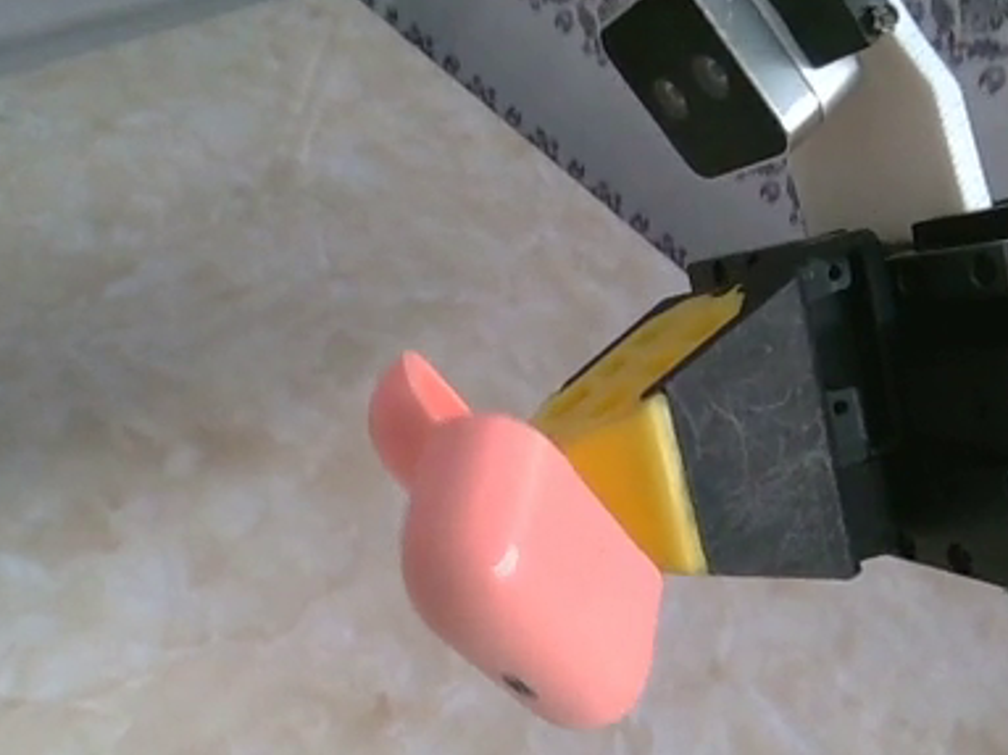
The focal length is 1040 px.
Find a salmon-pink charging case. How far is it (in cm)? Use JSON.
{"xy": [530, 580], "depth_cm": 14.8}
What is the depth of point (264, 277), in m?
0.499
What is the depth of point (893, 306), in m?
0.200
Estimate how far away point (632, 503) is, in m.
0.189
